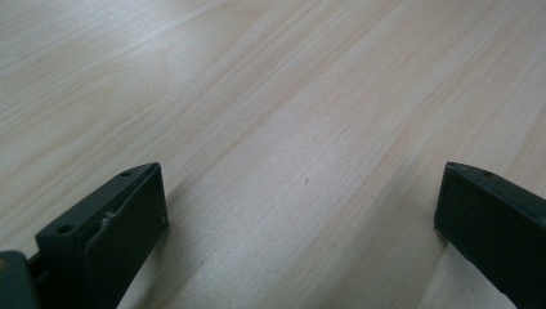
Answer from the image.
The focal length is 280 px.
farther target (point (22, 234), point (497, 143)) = point (497, 143)
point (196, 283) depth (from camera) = 4 inches
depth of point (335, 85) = 5 inches
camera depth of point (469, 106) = 5 inches
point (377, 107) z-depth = 5 inches
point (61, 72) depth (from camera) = 5 inches
